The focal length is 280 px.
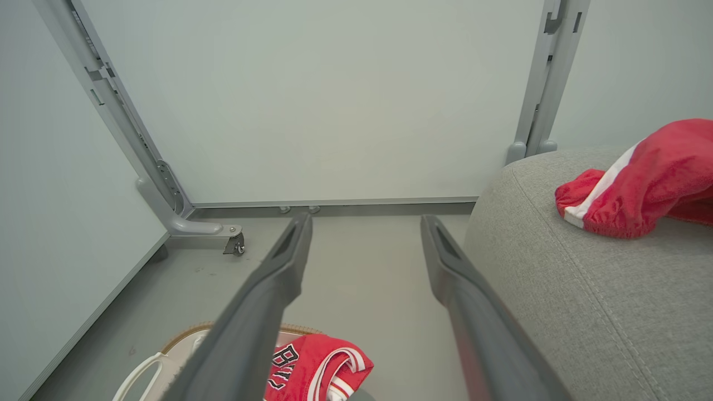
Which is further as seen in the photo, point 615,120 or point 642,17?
point 615,120

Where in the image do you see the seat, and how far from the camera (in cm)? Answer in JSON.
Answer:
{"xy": [557, 289], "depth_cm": 25.5}

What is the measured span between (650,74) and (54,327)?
129.2 cm

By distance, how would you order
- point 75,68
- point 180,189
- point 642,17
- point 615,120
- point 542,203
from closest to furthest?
point 542,203 → point 642,17 → point 75,68 → point 615,120 → point 180,189

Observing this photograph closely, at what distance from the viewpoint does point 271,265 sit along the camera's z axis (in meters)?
0.083

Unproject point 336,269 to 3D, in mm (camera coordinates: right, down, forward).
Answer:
(-49, 182, 701)

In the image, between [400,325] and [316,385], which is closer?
[316,385]

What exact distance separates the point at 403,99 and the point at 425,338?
51.1 cm

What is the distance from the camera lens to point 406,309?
0.589 metres

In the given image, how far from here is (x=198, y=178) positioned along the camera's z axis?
0.817 metres

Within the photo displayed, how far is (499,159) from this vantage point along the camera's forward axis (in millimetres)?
681

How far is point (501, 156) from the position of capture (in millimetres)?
678

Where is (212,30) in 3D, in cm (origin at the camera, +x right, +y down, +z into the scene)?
(-30.8, -36.2, 57.3)

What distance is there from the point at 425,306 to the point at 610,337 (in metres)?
0.411

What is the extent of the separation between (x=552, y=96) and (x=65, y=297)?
1.091 metres

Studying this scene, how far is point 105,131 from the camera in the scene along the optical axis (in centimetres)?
59.0

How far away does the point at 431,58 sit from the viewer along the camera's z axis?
0.568 metres

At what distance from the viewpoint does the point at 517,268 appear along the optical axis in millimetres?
309

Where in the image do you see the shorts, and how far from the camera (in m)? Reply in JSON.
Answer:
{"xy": [634, 184], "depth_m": 0.225}
